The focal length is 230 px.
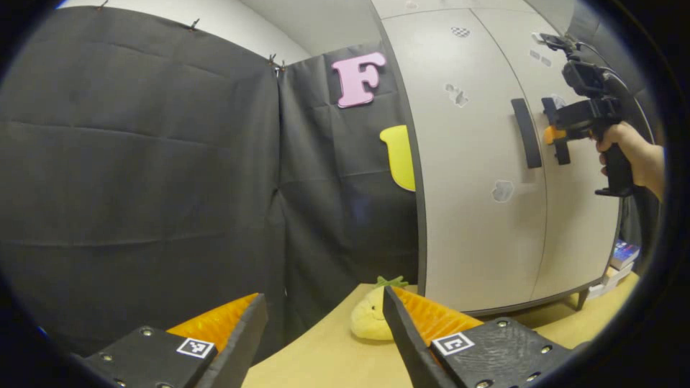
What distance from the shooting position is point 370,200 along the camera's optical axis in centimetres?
103.8

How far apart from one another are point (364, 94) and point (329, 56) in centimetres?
39.9

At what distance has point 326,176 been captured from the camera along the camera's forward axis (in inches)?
43.09

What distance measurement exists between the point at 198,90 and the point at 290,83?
57.4 cm

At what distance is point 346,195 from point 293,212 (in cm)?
28.8

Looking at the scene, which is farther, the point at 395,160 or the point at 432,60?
the point at 395,160

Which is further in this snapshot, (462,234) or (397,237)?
(397,237)

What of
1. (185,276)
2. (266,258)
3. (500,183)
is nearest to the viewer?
(500,183)

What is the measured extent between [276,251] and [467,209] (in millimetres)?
899

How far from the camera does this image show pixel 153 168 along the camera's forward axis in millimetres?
568

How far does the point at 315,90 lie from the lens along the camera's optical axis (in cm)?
113.0

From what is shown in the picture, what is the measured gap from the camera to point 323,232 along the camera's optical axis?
1.105 metres

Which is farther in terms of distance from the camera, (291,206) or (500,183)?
(291,206)

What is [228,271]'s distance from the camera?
0.791m

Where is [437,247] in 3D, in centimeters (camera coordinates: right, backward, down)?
(18.5, -42.5, 12.2)

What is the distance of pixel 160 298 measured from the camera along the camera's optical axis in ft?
1.699

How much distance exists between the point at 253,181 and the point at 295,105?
52.5 centimetres

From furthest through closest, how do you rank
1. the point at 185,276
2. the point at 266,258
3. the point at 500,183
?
the point at 266,258, the point at 185,276, the point at 500,183

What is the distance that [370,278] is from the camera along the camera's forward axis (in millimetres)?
1076

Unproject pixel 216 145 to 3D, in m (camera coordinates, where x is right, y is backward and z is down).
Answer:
(-0.521, -0.815, -0.223)

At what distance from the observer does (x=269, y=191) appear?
3.463 ft

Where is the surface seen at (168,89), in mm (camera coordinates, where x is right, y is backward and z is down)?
(-661, -596, -444)

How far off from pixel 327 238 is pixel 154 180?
2.682ft
